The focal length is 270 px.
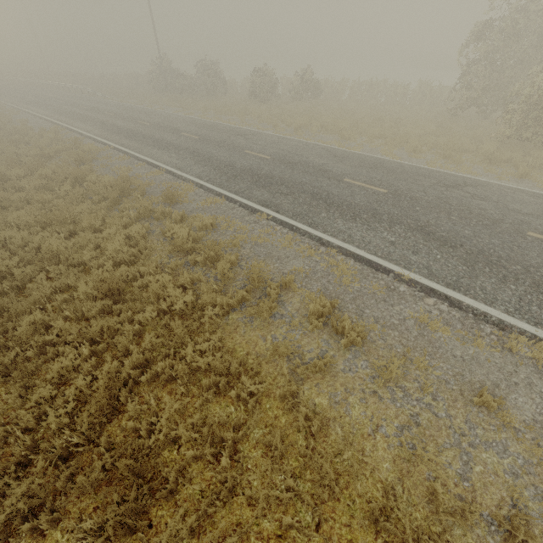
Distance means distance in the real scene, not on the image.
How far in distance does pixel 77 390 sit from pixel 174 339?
1723 millimetres

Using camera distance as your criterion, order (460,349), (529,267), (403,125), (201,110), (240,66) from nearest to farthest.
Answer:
(460,349) → (529,267) → (403,125) → (201,110) → (240,66)

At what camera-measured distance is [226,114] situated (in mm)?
22141

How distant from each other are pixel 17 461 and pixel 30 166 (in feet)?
46.6

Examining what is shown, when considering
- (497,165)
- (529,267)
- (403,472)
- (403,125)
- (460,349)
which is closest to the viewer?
(403,472)

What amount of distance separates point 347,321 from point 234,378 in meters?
2.37

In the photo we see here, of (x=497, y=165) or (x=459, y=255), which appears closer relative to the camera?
(x=459, y=255)

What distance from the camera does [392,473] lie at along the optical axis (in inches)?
151

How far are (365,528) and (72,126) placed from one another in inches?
1054

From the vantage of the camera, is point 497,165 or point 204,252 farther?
point 497,165

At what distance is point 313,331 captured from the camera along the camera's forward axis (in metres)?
5.57

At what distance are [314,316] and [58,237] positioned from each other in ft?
27.2

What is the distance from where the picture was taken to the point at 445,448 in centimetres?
393

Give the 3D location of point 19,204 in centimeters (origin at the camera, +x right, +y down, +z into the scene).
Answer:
(-961, -257, 1034)

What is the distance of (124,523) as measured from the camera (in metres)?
3.53

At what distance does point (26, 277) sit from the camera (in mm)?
7238

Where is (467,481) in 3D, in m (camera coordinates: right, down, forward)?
(2.64, 2.82, 3.65)

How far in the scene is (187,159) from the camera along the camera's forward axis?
13.3 meters

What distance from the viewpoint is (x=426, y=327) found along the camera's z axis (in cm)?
555

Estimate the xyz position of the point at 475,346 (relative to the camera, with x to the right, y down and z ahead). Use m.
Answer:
(3.83, 1.41, 5.09)

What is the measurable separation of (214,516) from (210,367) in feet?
6.80

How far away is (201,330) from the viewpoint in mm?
5918

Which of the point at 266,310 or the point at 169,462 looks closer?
the point at 169,462
